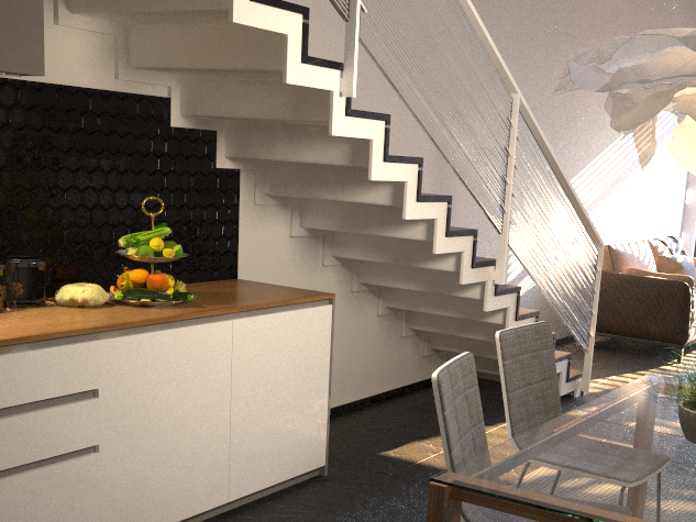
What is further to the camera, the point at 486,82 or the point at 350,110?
the point at 486,82

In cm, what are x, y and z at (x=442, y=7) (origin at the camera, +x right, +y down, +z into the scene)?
(42, -111, 443)

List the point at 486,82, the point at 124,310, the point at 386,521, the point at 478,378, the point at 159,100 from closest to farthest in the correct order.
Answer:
the point at 124,310
the point at 386,521
the point at 159,100
the point at 486,82
the point at 478,378

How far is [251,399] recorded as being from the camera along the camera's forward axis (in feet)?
13.6

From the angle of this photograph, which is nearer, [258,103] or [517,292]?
[258,103]

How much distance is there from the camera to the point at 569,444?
284 centimetres

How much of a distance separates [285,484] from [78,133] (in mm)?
1752

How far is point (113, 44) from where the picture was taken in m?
4.18

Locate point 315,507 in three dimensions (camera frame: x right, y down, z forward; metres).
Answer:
(-0.15, 1.08, 4.21)

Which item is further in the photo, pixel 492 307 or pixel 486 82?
pixel 492 307

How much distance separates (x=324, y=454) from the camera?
4618 mm

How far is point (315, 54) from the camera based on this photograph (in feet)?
17.2

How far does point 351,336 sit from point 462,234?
1209 mm

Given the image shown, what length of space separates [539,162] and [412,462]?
182 centimetres

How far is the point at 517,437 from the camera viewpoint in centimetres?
288

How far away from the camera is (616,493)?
240 cm

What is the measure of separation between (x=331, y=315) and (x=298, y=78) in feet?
4.05

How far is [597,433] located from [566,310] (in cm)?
313

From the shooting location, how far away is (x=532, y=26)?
7.32 metres

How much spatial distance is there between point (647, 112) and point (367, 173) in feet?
7.03

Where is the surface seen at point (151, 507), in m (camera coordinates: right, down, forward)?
(-0.75, 0.94, 3.71)

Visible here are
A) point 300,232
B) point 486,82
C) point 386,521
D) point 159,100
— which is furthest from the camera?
point 300,232

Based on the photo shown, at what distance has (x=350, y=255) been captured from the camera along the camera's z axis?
5.43 m
